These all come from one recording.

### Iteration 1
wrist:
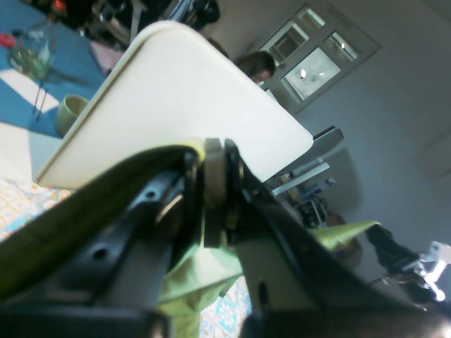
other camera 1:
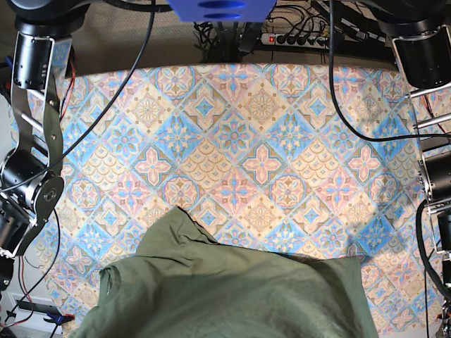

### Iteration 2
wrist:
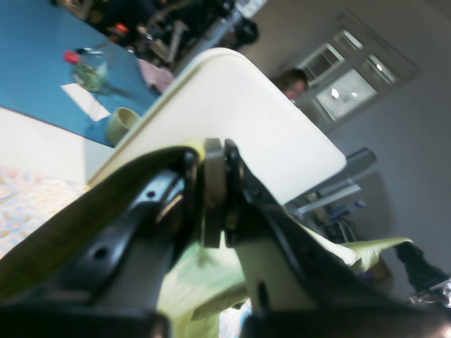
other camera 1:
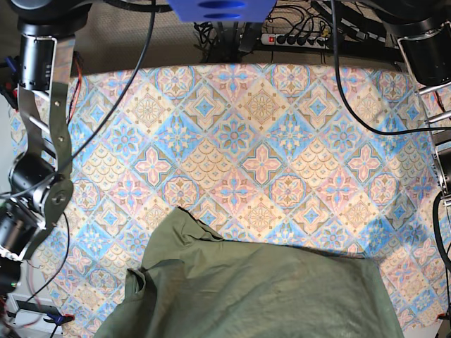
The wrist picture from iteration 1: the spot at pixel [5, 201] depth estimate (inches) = 18.1
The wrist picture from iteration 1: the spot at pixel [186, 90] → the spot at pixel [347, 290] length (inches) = 17.1
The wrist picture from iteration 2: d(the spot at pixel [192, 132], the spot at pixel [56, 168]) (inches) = 12.7
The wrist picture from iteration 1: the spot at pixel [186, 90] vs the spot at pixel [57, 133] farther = spot at pixel [57, 133]
